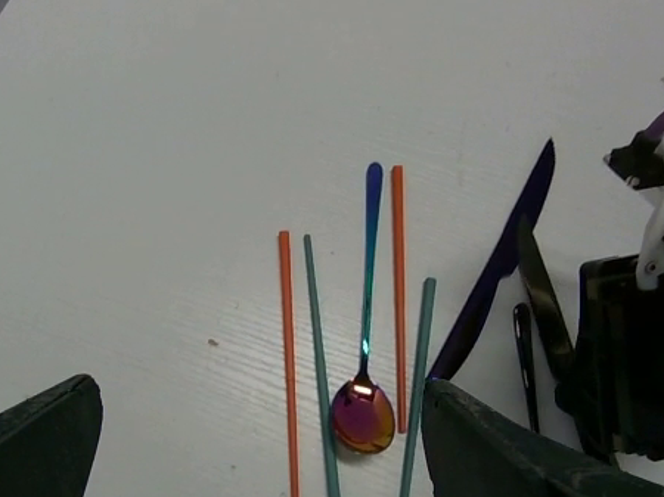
- How far does the hand need to go straight ahead to be even with the shiny red-purple bowl seen at (x=362, y=415) in cm? A rough figure will do. Say it as you would aloud.
- nine centimetres
- hmm, the shiny red-purple bowl seen at (x=362, y=415)... left of my hand or right?
- right
